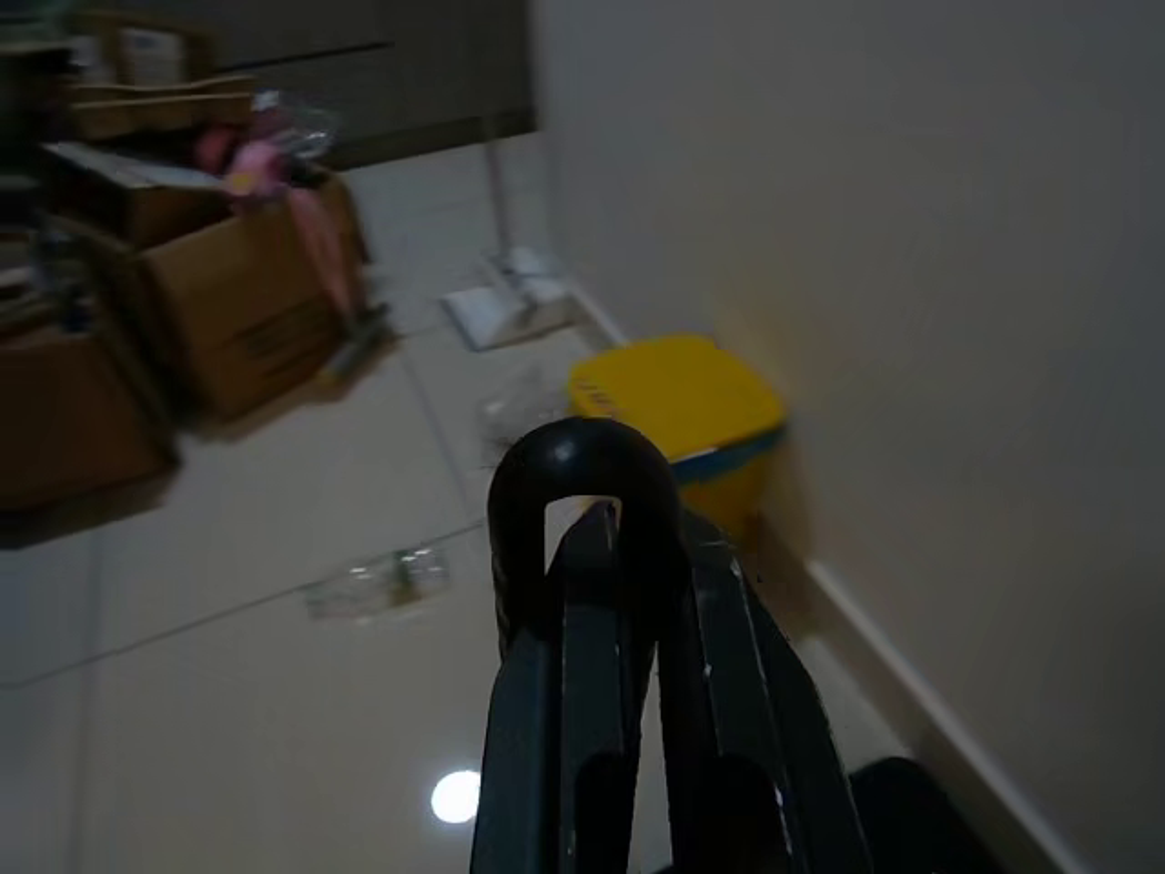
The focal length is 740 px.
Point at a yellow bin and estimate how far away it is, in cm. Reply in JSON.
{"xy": [721, 456], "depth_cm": 81.2}
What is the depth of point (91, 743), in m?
0.842
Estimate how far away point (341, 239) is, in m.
1.198
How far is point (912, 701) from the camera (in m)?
0.773
